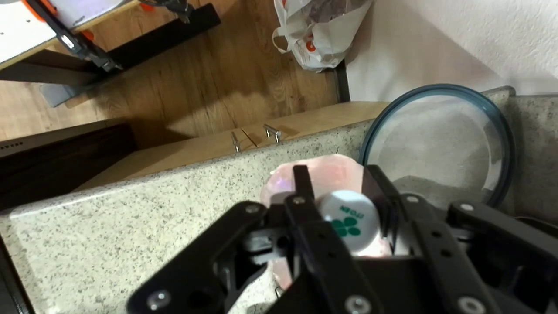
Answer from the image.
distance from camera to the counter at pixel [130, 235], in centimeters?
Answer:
approx. 50.1cm
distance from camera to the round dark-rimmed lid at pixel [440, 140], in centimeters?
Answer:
approx. 56.3cm
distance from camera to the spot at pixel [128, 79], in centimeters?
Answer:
approx. 123.6cm
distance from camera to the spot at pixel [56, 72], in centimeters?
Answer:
approx. 82.7cm
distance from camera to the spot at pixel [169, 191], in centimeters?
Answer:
approx. 50.0cm
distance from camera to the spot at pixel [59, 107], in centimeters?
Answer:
approx. 120.8cm
